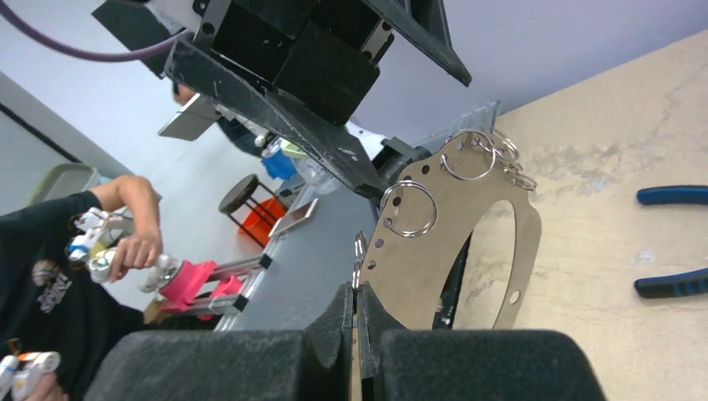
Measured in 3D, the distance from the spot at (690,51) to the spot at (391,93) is 452 mm.
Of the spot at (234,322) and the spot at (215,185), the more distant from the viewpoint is the spot at (215,185).
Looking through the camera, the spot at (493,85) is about 637 mm away.
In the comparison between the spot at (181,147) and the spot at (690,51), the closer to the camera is the spot at (690,51).
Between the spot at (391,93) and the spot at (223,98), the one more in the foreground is the spot at (223,98).
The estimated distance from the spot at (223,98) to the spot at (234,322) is 691 mm.
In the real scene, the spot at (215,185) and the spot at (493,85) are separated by 2343 mm, point to point.
